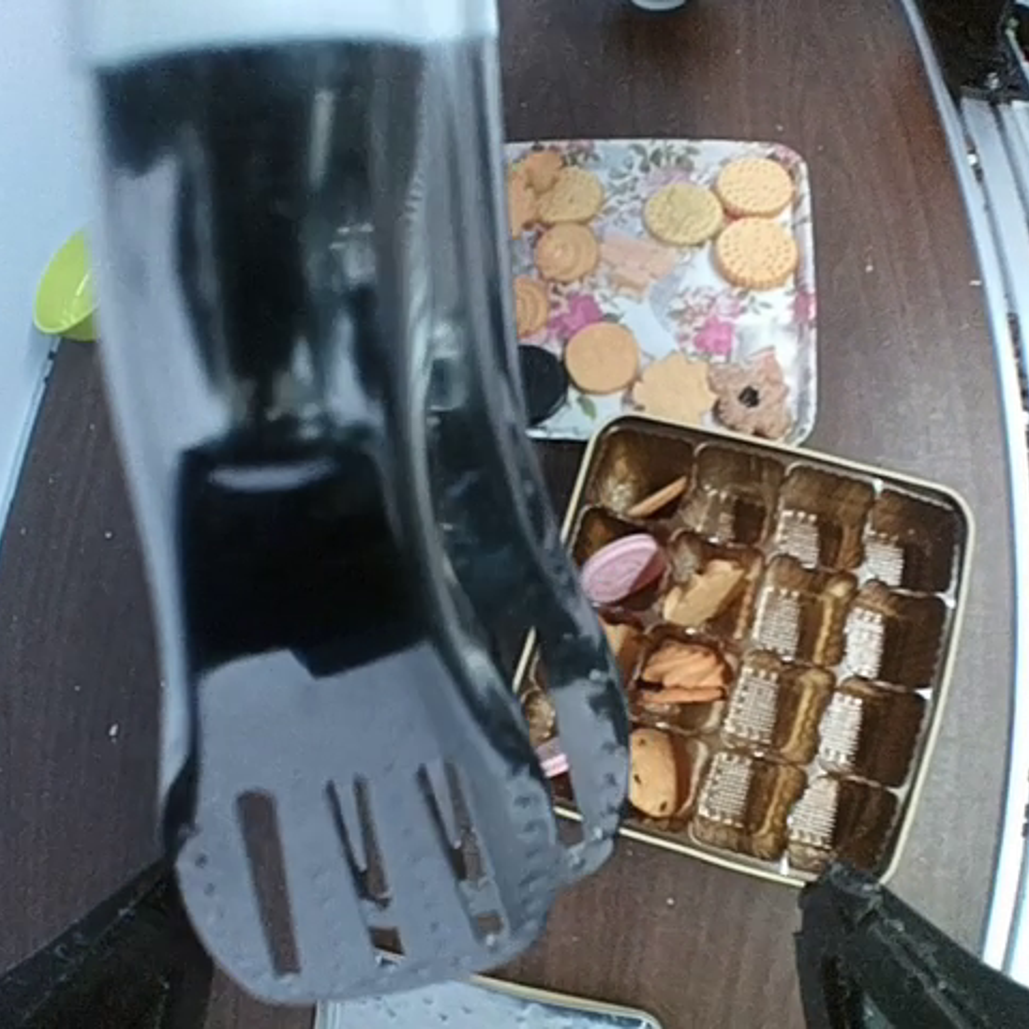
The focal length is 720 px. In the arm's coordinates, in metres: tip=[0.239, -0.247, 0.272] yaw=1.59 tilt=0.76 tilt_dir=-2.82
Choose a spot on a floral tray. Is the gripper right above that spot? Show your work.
Floral tray: pixel (689, 311)
Going straight down, the gripper lands at: (645, 799)
Offset right in the picture ≈ 0.038 m
Offset up in the picture ≈ 0.257 m
Picture right, in the arm's axes = (cos(yaw), sin(yaw)) = (cos(1.59), sin(1.59)) = (-0.019, 1.000)
Picture up, in the arm's axes = (-sin(yaw), cos(yaw)) = (-1.000, -0.019)
Move = offset right · picture right + offset up · picture up = 0.038 · (-0.019, 1.000) + 0.257 · (-1.000, -0.019) = (-0.258, 0.033) m
New position = tip + move = (0.239, -0.247) + (-0.258, 0.033) = (-0.019, -0.214) m
Distance to move = √((-0.258)² + 0.033²) = 0.260 m
Lined up (within 0.02 m)? 0.260 ≥ 0.02, so no
